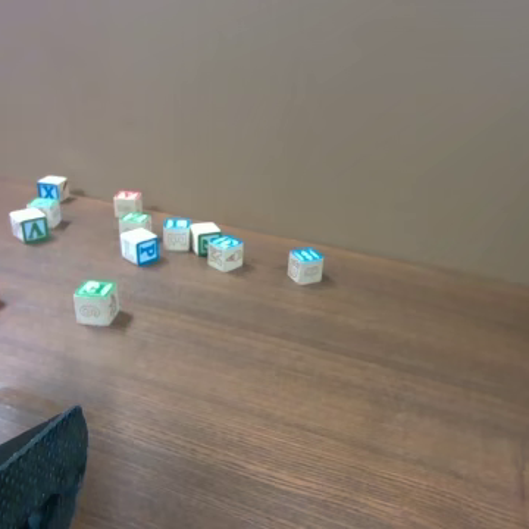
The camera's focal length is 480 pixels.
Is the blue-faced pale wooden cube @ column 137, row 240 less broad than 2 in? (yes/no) yes
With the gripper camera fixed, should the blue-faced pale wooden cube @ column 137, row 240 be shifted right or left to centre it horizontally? right
